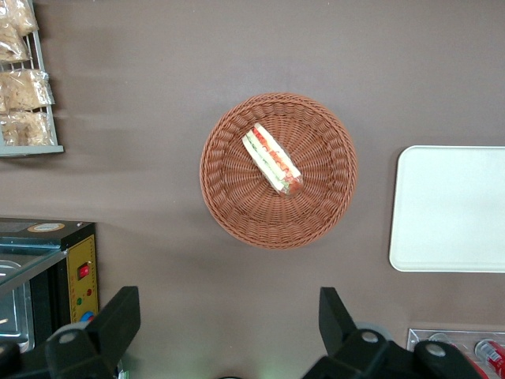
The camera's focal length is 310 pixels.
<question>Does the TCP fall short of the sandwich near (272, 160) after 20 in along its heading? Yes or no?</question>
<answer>no</answer>
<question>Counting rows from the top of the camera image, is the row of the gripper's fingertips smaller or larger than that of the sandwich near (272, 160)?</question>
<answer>The row number is larger for the gripper's fingertips.</answer>
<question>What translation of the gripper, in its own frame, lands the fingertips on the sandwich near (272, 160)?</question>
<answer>In gripper coordinates, the offset from the fingertips to the sandwich near (272, 160) is 4.5 cm to the right, 4.7 cm up and 37.3 cm forward.</answer>
